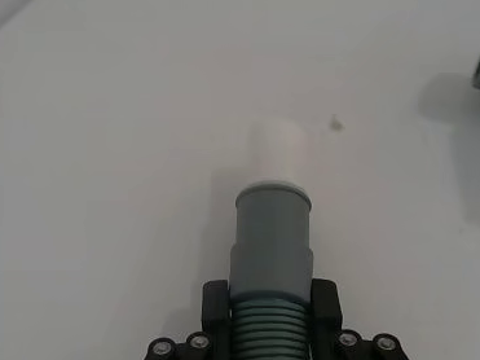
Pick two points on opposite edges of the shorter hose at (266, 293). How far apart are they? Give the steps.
Physical size ≈ 2.4 cm
Edge pixels: (230, 293), (309, 293)
Apparent size = 309 - 230 = 79 px
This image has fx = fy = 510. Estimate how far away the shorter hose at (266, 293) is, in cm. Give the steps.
Depth = focal length * physical size / apparent size = 510 * 2.4 / 79 = 15.5 cm
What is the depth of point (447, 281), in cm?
17.5
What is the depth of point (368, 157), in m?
0.20
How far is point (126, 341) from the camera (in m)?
0.16
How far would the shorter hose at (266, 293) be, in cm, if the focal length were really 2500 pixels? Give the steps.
Depth = focal length * physical size / apparent size = 2500 * 2.4 / 79 = 75.9 cm
